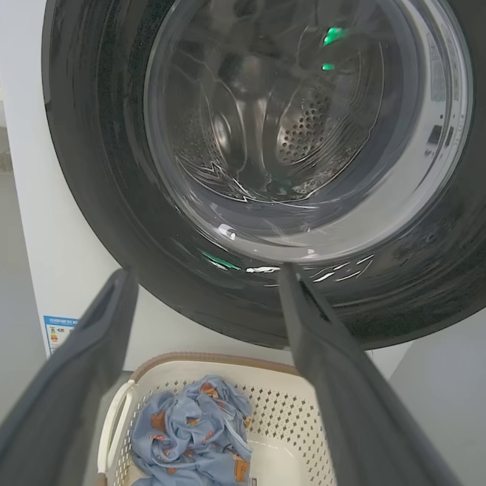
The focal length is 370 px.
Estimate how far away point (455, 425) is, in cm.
58.8
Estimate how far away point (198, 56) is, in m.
0.367
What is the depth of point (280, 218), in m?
0.462
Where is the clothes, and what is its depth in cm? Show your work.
Pixel: (190, 434)
Endpoints: (131, 430), (245, 430)
Size in pixels = 245 − 131 = 114 px
True size ≈ 13.9 cm
Depth = focal length × true size ÷ size in pixels = 370 × 13.9 ÷ 114 = 45.1 cm
